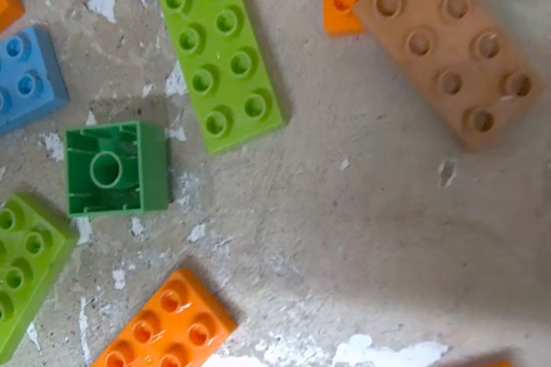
If the arm must stay on the far side of the dark green square from the tan brick seen at (x=446, y=43), which side of the dark green square should it be on, right or left? Return JSON.
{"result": "left"}

In standard image pixel coordinates, would the check x(the tan brick seen at (x=446, y=43)) > x(the dark green square) pass? Return JSON.
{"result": "yes"}

